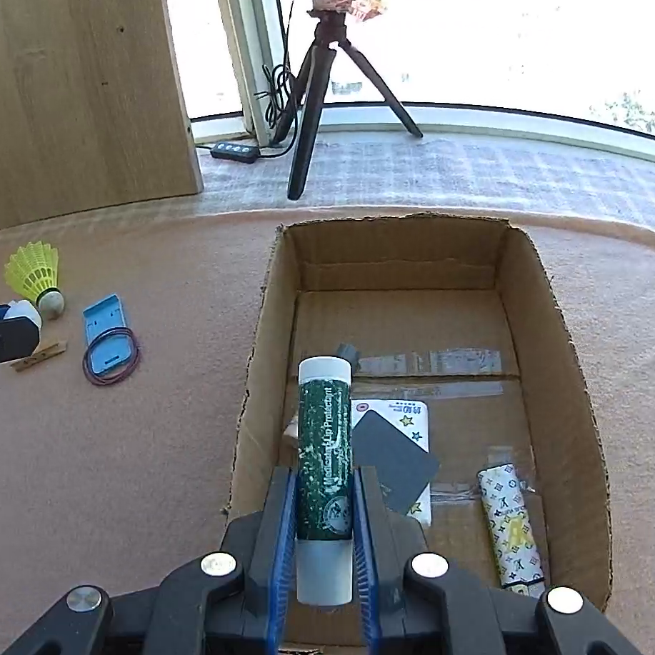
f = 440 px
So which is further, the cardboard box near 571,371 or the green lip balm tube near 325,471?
The cardboard box
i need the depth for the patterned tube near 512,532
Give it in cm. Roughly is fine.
Around 20 centimetres
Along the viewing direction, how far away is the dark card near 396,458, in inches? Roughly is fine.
Around 9 inches
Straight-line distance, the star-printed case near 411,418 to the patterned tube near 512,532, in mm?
Around 84 millimetres
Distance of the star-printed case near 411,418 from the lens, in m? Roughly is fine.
Around 0.23 metres
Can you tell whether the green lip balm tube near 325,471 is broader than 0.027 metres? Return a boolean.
False
